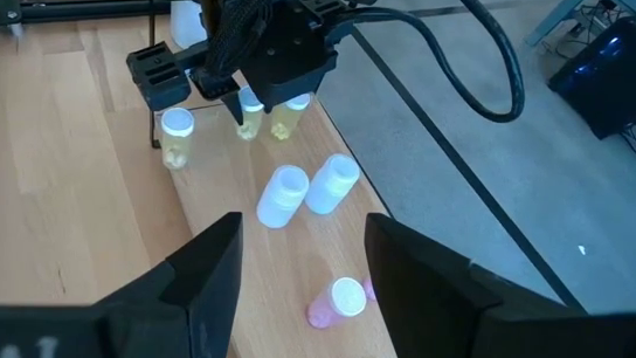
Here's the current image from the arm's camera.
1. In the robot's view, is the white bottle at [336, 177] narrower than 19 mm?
no
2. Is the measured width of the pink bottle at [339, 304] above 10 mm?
yes
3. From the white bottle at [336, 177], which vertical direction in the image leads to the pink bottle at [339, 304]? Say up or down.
down
